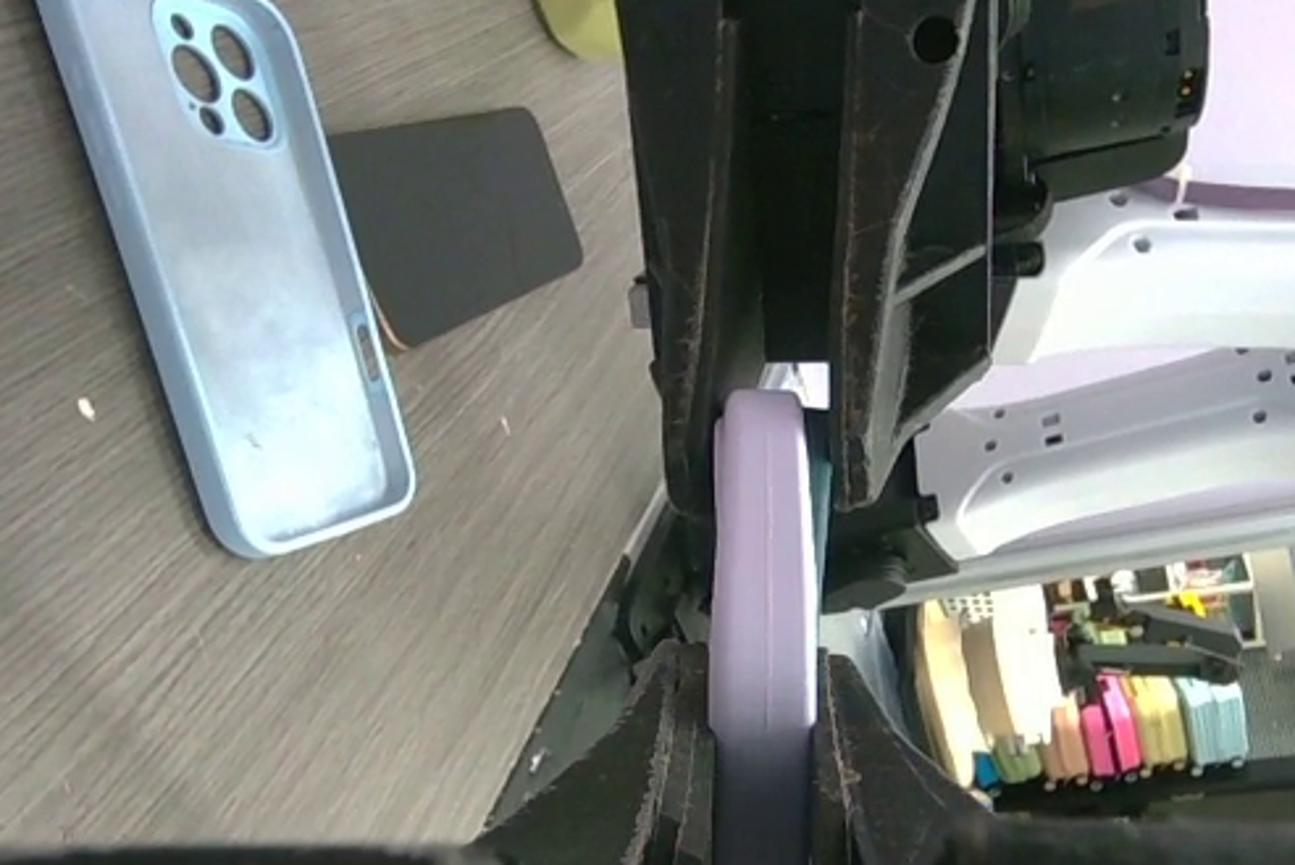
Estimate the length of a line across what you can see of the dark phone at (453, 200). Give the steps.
True size ≈ 7.5 cm
Edges: (427, 122), (490, 311)
Size in pixels = √((490 - 427)² + (311 - 122)²) = 199 px
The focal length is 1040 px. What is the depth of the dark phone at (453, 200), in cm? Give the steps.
Depth = focal length × true size / size in pixels = 1040 × 7.5 / 199 = 39.2 cm
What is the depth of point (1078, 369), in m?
0.692
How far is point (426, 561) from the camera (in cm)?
36.7
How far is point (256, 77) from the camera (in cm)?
32.2
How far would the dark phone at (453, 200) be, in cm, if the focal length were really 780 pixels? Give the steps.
Depth = focal length × true size / size in pixels = 780 × 7.5 / 199 = 29.4 cm
